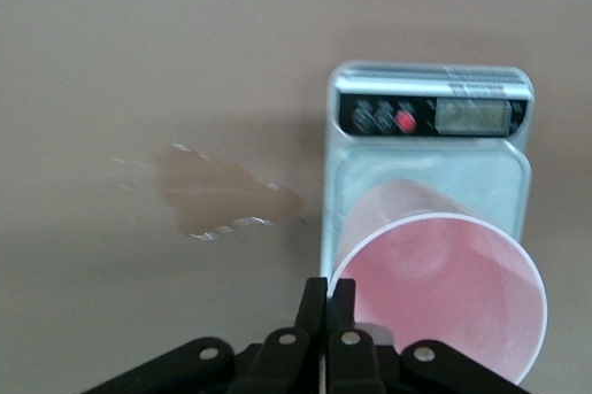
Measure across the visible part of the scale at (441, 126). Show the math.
Physical span ~ 14.7 cm
Edge pixels: (325, 168), (529, 176)
Apparent span = sqrt((529 - 325)**2 + (176 - 168)**2) = 204 px
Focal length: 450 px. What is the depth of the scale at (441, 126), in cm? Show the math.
Depth = focal length * physical span / apparent span = 450 * 14.7 / 204 = 32.4 cm
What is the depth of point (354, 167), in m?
0.304
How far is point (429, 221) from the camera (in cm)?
24.0
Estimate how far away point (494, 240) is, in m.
0.181
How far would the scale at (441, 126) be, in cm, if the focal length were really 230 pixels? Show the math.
Depth = focal length * physical span / apparent span = 230 * 14.7 / 204 = 16.6 cm
